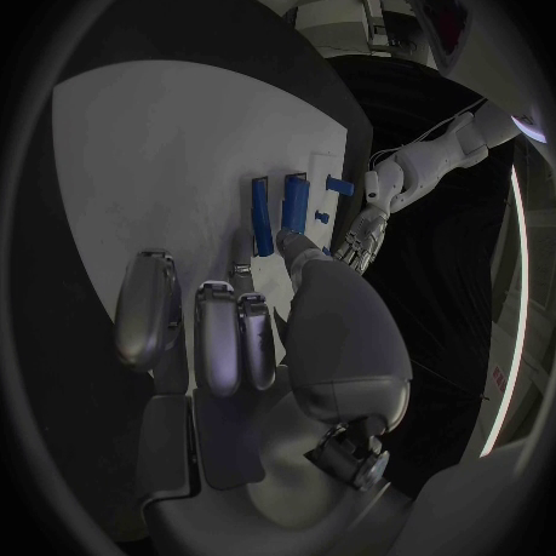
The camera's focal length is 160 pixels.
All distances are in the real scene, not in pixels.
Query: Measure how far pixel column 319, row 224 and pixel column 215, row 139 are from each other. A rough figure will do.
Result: Somewhere around 210 mm.
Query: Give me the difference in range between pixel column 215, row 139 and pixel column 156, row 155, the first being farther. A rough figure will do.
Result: Around 25 mm, I think.
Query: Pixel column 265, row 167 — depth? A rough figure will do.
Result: I'd say 137 mm.
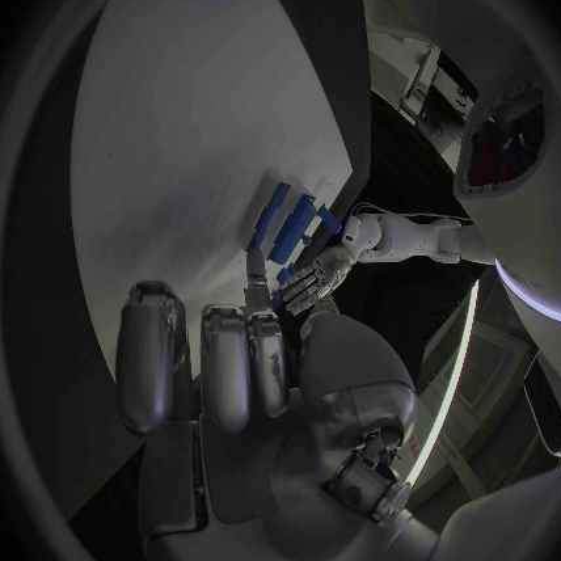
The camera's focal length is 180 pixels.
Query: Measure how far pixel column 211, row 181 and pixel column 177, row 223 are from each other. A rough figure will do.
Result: Somewhere around 26 mm.
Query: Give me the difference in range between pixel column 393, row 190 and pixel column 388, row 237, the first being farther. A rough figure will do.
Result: Around 596 mm, I think.
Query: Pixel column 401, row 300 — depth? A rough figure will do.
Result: I'd say 1053 mm.
